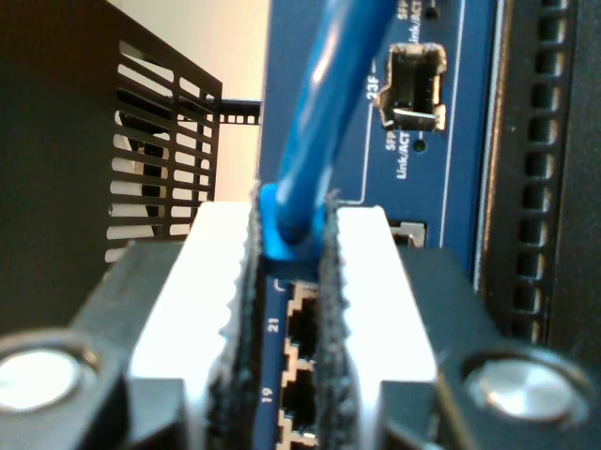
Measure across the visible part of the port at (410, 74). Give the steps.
True size ≈ 1.6 cm
Edges: (410, 129), (411, 44)
Size in the image = √((411 − 410)² + (129 − 44)²) = 85 px
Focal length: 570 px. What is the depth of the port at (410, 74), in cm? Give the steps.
Depth = focal length × true size ÷ size in the image = 570 × 1.6 ÷ 85 = 10.7 cm
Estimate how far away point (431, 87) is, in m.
0.111
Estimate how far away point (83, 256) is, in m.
0.344
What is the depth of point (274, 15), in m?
0.115
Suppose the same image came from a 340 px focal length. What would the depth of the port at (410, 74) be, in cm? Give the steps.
Depth = focal length × true size ÷ size in the image = 340 × 1.6 ÷ 85 = 6.4 cm
